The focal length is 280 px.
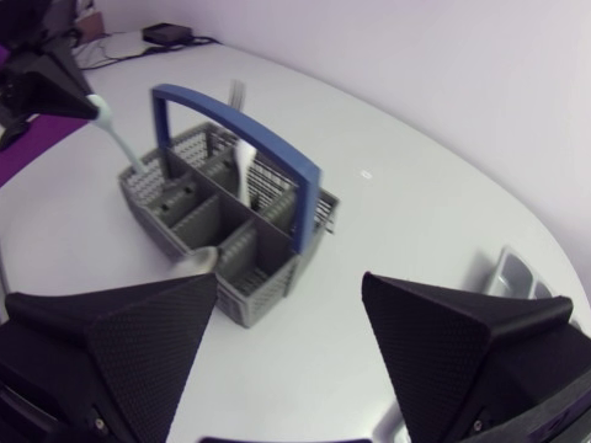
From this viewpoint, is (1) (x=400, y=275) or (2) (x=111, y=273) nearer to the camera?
(2) (x=111, y=273)

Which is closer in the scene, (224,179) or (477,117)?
(224,179)

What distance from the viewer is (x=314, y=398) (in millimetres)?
276

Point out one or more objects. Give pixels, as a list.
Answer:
- pale-handled utensil (117, 133)

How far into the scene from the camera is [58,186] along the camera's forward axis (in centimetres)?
39.3

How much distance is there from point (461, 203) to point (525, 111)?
0.926ft

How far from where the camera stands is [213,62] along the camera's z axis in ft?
2.460

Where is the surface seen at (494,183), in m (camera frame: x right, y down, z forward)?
(0.497, -0.087, 0.567)

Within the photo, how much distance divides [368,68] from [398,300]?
0.715m

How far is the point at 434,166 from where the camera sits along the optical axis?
55.9cm

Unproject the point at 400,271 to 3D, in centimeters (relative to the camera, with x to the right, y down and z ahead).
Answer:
(15.6, 7.5, 39.3)

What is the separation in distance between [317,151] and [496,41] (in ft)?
1.578

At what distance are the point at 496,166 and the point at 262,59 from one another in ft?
2.503

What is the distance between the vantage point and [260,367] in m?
0.291

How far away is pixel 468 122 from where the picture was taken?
55.3cm

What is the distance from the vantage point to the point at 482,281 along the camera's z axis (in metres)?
0.396

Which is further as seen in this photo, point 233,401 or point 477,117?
point 477,117

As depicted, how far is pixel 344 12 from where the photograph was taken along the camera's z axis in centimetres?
56.3
